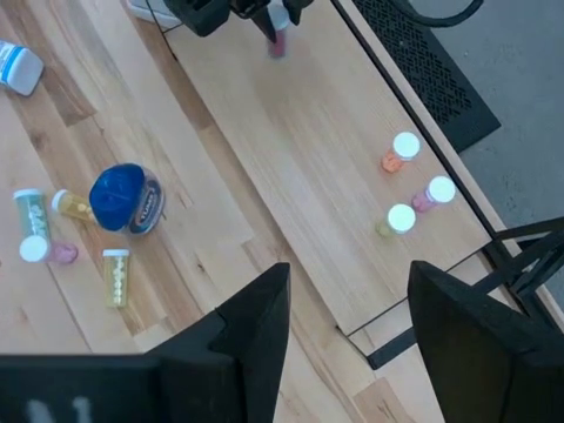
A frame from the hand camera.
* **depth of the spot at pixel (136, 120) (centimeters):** 48.7
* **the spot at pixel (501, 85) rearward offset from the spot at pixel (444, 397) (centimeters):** 132.6
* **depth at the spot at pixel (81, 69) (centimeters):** 50.0
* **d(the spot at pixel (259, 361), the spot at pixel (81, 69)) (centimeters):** 53.7
